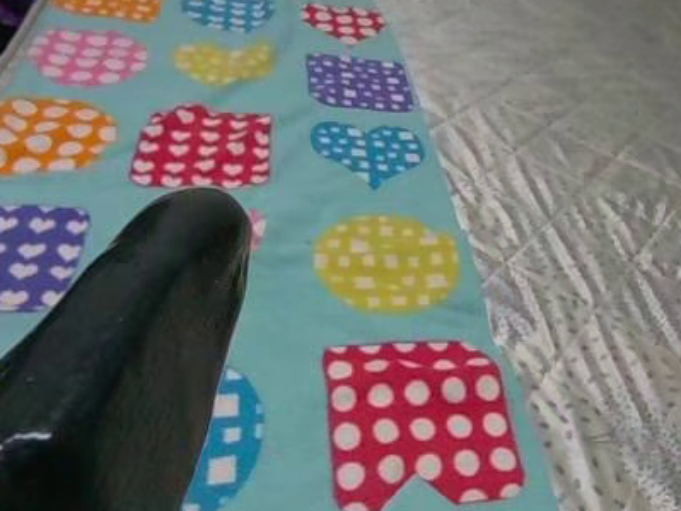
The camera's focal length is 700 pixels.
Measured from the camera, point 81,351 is 7 cm away.
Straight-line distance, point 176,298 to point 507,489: 41 cm.
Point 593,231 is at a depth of 66 cm.
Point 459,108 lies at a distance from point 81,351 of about 78 cm.
